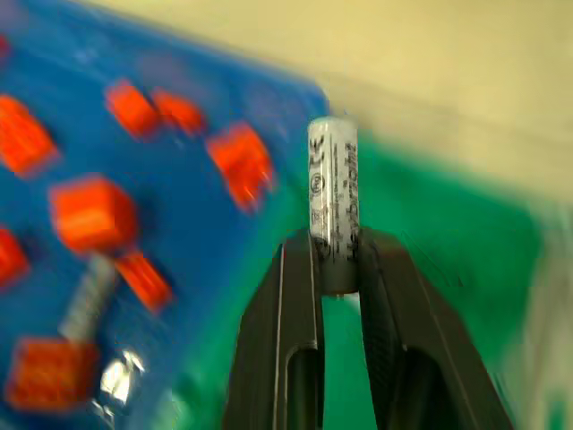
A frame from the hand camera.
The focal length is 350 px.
<question>i need the depth for the battery at (331, 192)
In cm, please. Leave out the unit.</question>
<answer>9.4</answer>
<question>In terms of depth, which comes first from the camera: pixel (304, 260) or pixel (48, 138)?</question>
<answer>pixel (304, 260)</answer>
<question>Give me the difference in range between pixel (71, 314) and pixel (324, 260), the first being farther. In cm, please. Leave out the unit.</question>
<answer>11.2</answer>
